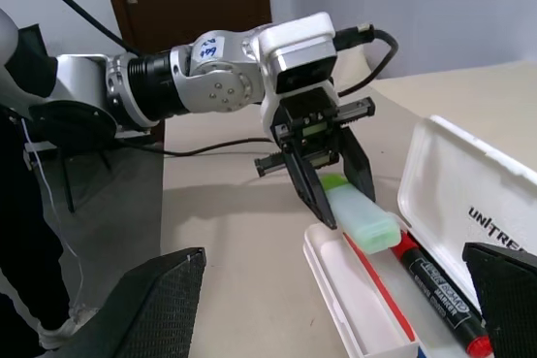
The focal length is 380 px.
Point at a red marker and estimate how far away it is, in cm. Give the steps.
Location: (442, 290)
Edge pixels: (430, 304), (455, 286)
Size in the image = √((455 − 430)² + (304 − 286)²) = 31 px
True size ≈ 2.1 cm
Depth = focal length × true size / size in the image = 380 × 2.1 / 31 = 25.7 cm
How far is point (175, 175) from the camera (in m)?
0.456
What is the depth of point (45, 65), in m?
0.297
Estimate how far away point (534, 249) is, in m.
0.209
